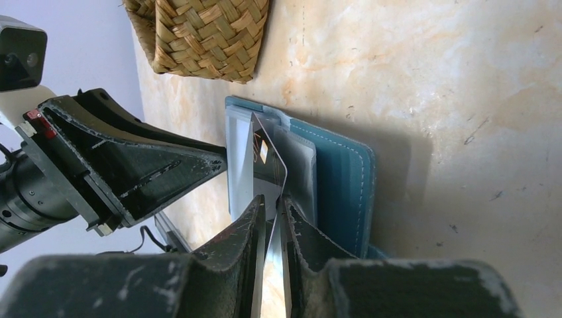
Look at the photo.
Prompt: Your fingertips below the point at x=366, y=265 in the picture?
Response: No.

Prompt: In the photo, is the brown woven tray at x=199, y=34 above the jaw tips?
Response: Yes.

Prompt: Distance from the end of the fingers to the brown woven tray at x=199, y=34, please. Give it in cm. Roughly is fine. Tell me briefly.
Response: The brown woven tray at x=199, y=34 is located 9cm from the end effector's fingertips.

